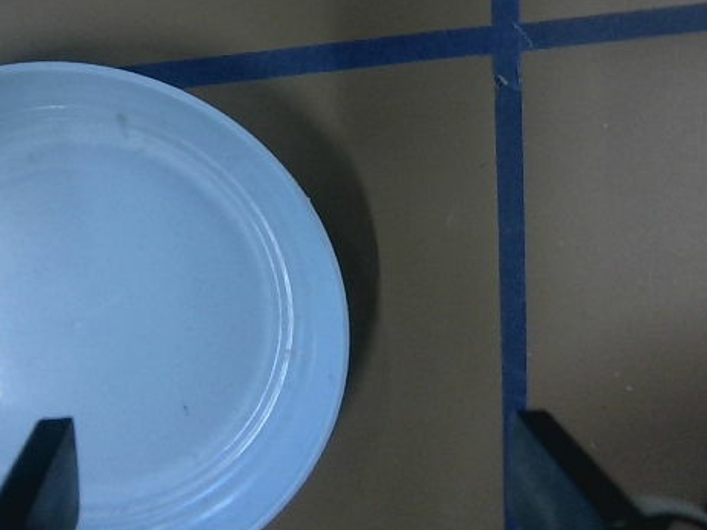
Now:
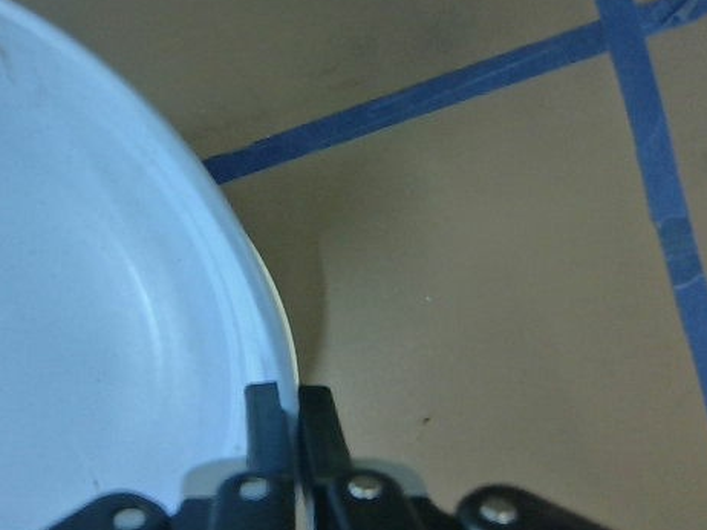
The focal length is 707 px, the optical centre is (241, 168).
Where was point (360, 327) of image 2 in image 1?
out of view
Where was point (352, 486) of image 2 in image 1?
on the gripper
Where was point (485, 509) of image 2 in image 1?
on the gripper
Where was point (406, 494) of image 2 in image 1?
on the gripper
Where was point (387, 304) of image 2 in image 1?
out of view
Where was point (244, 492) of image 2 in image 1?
on the gripper
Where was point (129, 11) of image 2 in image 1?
out of view
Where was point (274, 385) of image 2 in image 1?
on the gripper
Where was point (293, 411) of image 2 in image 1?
on the gripper
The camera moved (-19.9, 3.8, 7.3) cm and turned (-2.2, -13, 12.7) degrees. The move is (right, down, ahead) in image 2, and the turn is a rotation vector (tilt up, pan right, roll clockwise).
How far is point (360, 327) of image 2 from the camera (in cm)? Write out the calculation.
Same point in image 1: out of view, so can't triangulate
Estimated depth ≈ 24.4 cm
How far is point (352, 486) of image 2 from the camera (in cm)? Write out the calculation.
Same point in image 1: it moves with the camera, so can't triangulate
Estimated depth ≈ 11.4 cm
